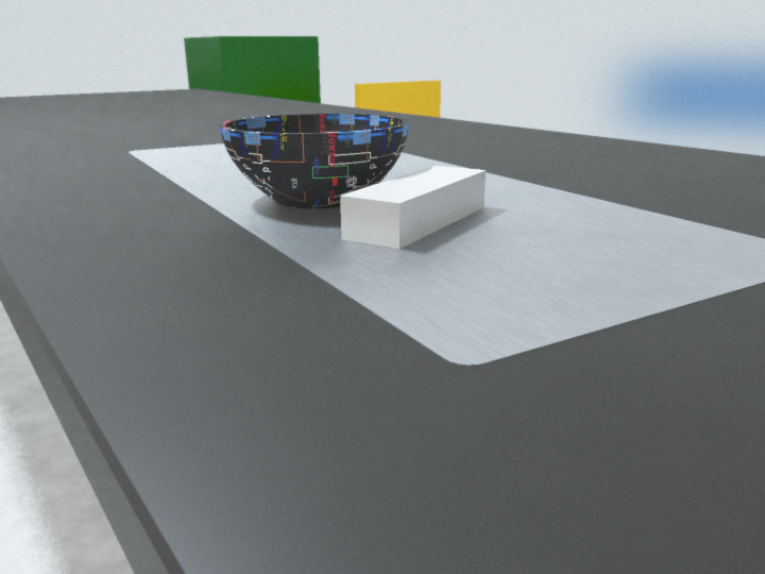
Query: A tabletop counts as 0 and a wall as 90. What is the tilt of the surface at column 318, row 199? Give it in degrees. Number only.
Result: 42
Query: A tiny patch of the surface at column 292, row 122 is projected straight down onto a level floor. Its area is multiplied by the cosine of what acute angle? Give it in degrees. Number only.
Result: 82
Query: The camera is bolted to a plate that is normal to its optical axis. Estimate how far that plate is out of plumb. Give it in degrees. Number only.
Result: 20
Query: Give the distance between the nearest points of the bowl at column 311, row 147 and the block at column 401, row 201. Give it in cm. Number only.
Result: 1.6
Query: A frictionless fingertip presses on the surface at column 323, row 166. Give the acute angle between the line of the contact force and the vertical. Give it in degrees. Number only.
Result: 64
